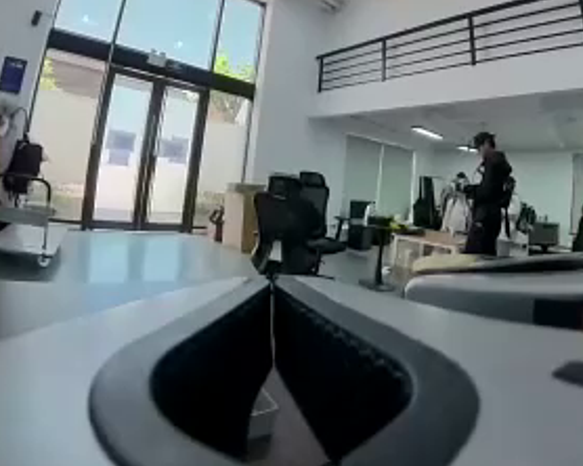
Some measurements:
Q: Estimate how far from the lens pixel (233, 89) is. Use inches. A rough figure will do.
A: roughly 207 inches
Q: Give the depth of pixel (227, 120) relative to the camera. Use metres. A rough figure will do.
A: roughly 5.34 metres
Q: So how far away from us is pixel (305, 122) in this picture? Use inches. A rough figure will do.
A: roughly 238 inches
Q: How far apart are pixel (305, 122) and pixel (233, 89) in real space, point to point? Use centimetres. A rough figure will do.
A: roughly 162 centimetres
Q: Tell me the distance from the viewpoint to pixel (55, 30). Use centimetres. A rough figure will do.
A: roughly 314 centimetres
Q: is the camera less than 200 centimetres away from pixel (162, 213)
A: no
